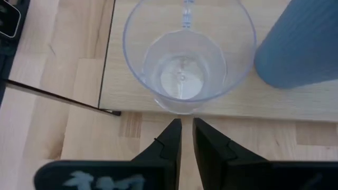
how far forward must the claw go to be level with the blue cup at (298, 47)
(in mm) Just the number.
18
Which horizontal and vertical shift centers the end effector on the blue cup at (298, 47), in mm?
right by 73, then up by 46
